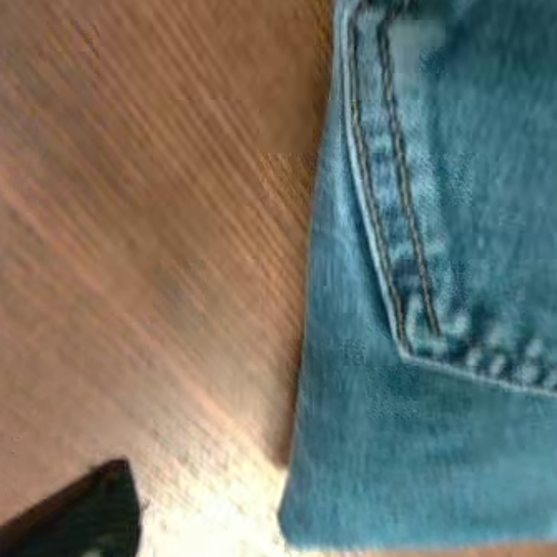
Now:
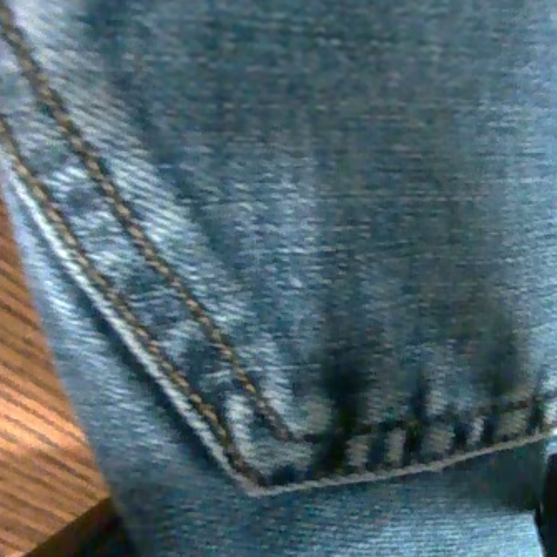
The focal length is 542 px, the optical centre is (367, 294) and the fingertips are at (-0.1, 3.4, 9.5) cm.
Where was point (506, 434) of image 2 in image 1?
out of view
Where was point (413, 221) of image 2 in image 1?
out of view
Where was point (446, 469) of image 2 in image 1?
[522, 393]
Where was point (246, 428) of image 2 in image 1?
[416, 315]
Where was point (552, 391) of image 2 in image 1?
out of view
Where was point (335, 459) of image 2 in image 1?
[458, 355]
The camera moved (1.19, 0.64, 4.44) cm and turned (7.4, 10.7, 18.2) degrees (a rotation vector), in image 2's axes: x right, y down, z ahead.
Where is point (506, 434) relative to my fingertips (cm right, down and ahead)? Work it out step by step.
In image 1: out of view, so can't triangulate
Estimated depth ≈ 9.7 cm
Right of the camera = (x − centre x) × depth ÷ focal length = (506 − 367) × 9.7 ÷ 542 = 2.5 cm
Down from the camera = (y − centre y) × depth ÷ focal length = (434 − 294) × 9.7 ÷ 542 = 2.5 cm
From the fingertips = (right, down, depth) − fingertips = (2.5, 2.5, 9.7) − (-0.1, 3.4, 9.5) = (2.6, -0.9, 0.2) cm
Between the fingers? maybe
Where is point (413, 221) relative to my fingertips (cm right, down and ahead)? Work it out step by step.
In image 1: out of view, so can't triangulate
Estimated depth ≈ 8.2 cm
Right of the camera = (x − centre x) × depth ÷ focal length = (413 − 367) × 8.2 ÷ 542 = 0.7 cm
Down from the camera = (y − centre y) × depth ÷ focal length = (221 − 294) × 8.2 ÷ 542 = -1.1 cm
From the fingertips = (right, down, depth) − fingertips = (0.7, -1.1, 8.2) − (-0.1, 3.4, 9.5) = (0.8, -4.5, -1.3) cm
Between the fingers? no
